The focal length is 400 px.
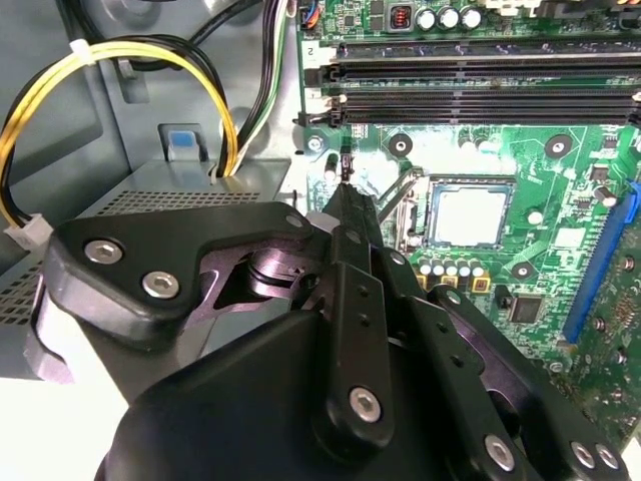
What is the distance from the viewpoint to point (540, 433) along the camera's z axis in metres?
0.084

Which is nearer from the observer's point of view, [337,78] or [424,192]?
[337,78]

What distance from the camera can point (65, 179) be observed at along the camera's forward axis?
0.621 ft

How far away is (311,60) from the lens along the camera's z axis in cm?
18.1

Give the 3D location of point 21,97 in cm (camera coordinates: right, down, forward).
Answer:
(-9.9, -4.7, 13.0)

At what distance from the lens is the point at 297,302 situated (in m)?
0.116

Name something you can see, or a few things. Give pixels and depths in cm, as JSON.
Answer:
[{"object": "thin metal socket lever", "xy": [395, 201], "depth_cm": 21.5}]

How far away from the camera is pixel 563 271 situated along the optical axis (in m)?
0.227

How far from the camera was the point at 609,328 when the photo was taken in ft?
0.674

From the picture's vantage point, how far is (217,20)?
0.608 ft

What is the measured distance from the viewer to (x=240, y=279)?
0.117 m

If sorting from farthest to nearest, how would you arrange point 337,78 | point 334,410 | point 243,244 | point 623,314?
point 623,314 > point 337,78 > point 243,244 > point 334,410

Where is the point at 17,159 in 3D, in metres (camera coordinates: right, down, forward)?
(-0.122, -0.032, 0.159)

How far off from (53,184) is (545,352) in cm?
30.3

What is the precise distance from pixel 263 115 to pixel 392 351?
0.456 feet

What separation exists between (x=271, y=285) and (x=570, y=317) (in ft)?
0.689

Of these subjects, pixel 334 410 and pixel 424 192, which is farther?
pixel 424 192

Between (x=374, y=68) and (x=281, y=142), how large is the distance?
6.5cm
